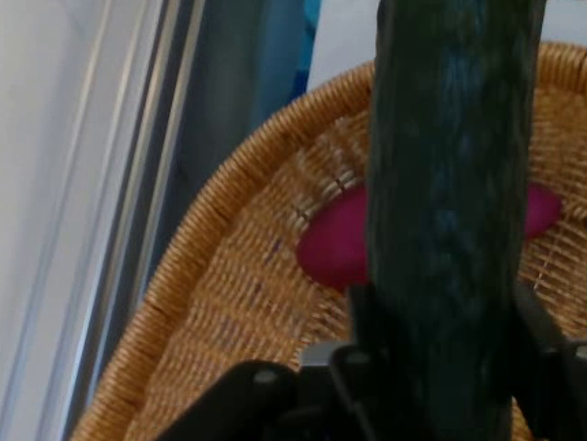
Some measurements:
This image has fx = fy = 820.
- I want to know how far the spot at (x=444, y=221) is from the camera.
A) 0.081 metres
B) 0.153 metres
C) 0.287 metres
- B
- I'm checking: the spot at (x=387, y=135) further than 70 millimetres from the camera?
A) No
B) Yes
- B
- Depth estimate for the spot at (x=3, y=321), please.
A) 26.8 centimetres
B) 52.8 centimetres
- B
